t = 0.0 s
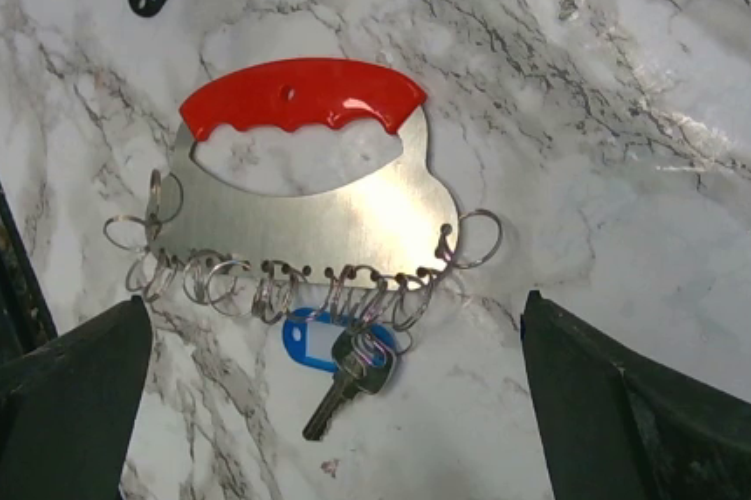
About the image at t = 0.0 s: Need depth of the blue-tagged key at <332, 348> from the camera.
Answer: It's about 25.7 cm away.
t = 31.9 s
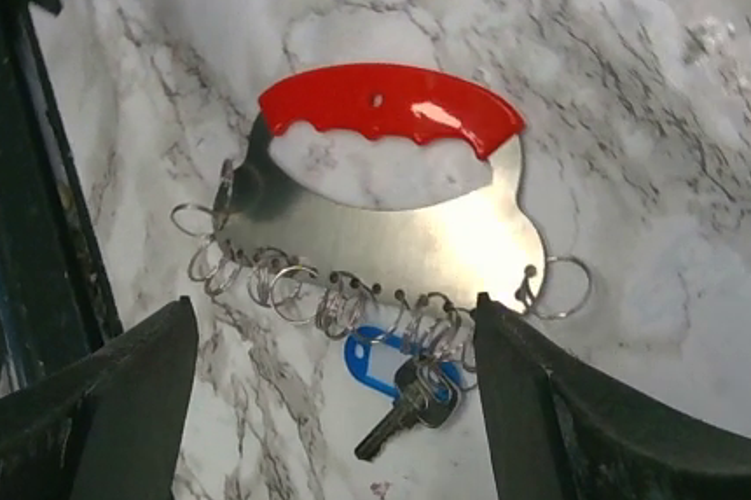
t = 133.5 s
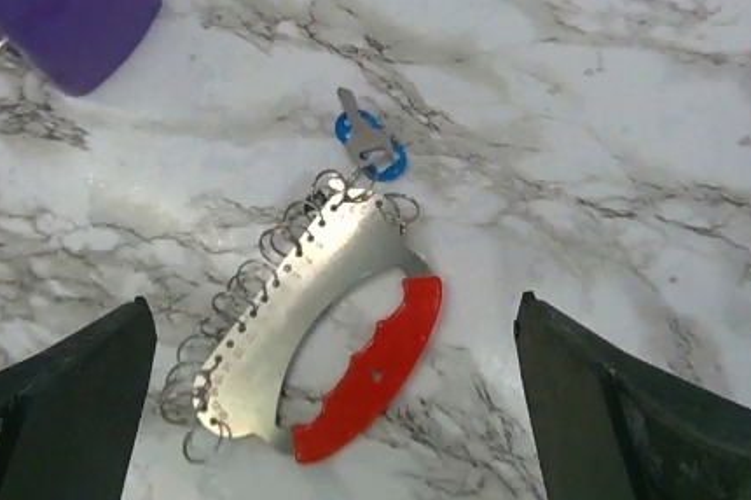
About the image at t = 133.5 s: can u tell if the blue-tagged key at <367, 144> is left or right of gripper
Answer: Pretty sure it's right.
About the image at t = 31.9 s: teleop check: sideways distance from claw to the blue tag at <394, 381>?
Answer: It's 1.8 cm right.
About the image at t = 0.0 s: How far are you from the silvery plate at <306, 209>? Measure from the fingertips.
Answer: My estimate: 12.4 cm.
